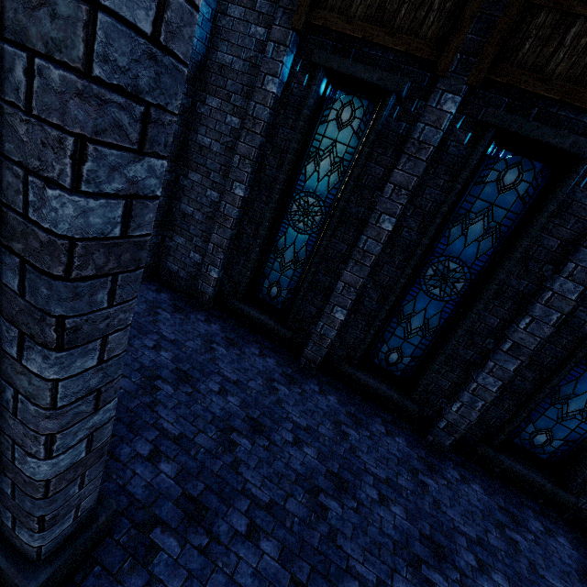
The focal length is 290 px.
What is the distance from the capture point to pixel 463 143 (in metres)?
4.75

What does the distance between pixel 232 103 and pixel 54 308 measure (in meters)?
5.80

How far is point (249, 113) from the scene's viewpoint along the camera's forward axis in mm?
5609

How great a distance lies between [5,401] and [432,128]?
5820mm

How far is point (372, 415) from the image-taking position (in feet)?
19.8

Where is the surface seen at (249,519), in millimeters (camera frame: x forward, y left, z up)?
(3498, 519, -2695)

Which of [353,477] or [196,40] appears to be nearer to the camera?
[353,477]

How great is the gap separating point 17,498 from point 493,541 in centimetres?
608

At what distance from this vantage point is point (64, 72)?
1.01 meters

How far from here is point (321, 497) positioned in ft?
13.4

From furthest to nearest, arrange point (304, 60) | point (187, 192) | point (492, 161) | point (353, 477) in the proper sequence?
point (187, 192) > point (304, 60) > point (492, 161) > point (353, 477)

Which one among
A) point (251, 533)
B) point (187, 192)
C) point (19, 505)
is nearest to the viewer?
point (19, 505)

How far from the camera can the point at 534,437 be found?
5648 millimetres

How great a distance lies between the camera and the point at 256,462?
13.6ft

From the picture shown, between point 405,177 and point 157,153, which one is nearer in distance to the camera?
point 157,153

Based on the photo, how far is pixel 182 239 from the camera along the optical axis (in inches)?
274

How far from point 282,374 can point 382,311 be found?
94.6 inches

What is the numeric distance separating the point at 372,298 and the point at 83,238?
5257 mm

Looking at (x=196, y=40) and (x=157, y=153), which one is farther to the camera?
(x=196, y=40)

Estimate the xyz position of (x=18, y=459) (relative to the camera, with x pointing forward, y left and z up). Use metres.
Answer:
(1.80, 1.69, -1.02)

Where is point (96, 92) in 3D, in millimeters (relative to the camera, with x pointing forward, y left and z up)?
(1053, 706, 722)

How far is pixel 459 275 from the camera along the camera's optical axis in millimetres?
5445

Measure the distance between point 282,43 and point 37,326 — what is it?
592 cm
